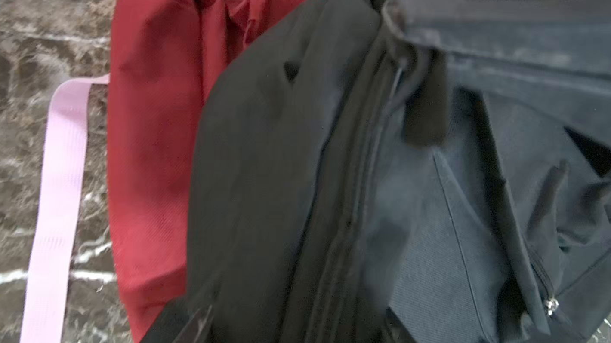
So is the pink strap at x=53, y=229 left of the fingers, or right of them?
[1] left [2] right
[1] left
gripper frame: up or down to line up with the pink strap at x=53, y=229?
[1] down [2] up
[1] down
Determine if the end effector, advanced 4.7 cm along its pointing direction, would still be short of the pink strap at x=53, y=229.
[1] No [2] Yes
[2] Yes
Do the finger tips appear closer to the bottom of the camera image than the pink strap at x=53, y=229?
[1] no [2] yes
[2] yes
